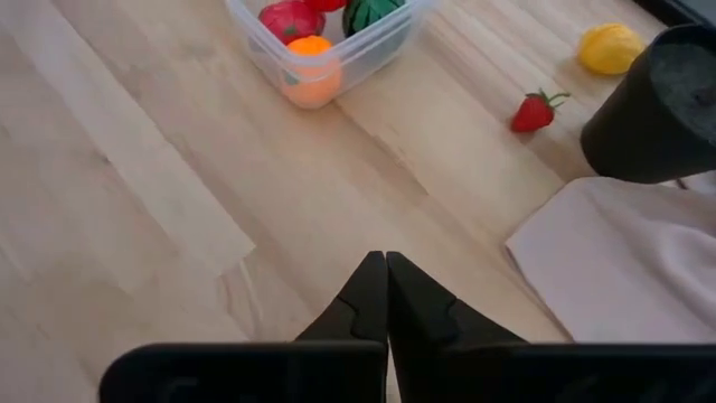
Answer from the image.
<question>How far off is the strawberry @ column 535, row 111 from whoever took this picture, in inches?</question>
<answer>Around 13.2in</answer>
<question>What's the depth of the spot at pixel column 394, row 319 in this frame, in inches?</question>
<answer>Around 3.6in</answer>
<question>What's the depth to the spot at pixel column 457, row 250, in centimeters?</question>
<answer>Around 30.2cm</answer>
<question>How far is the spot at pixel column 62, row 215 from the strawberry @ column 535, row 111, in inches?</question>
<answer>Around 16.1in</answer>
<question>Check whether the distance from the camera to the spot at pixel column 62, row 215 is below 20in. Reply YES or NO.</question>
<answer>YES</answer>
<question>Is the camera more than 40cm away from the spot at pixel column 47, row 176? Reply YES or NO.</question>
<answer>NO</answer>
